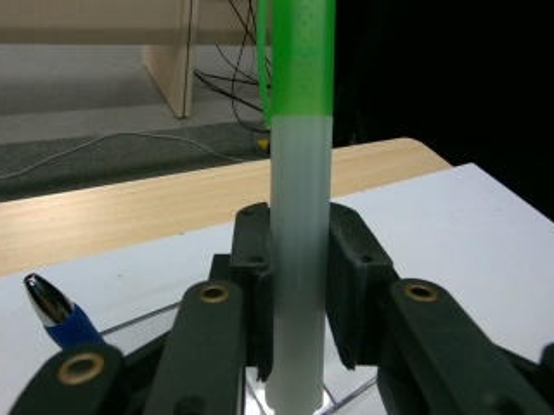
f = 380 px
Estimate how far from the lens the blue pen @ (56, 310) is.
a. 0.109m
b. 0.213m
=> a.
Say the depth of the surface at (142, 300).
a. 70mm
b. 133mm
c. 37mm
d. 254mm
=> d.
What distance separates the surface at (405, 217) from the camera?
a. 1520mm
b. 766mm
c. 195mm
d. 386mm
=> d.
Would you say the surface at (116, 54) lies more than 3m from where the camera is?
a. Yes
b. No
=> b.
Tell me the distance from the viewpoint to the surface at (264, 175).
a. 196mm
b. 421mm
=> b.
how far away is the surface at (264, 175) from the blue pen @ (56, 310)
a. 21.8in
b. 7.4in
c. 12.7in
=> c.
